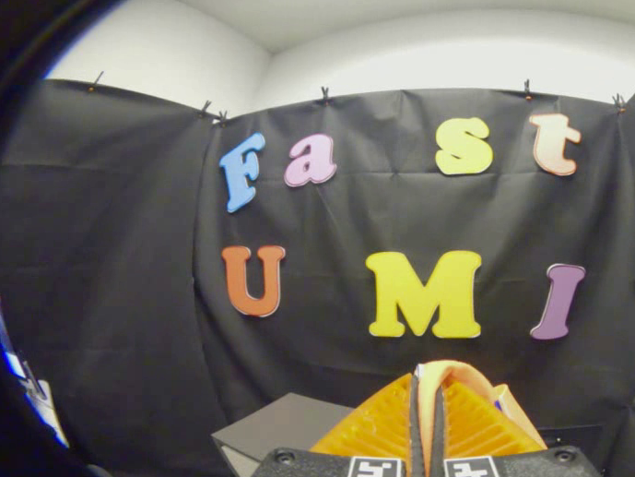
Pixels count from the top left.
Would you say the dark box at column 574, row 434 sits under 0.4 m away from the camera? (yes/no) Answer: No.
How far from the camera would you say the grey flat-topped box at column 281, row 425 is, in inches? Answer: 21.3 in.
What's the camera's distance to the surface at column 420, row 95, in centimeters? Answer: 92.1 cm.
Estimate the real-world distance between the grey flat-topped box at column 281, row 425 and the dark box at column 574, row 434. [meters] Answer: 1.001 m.
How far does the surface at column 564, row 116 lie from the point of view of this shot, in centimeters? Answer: 67.3 cm.
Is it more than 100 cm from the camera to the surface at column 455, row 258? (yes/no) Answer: No.
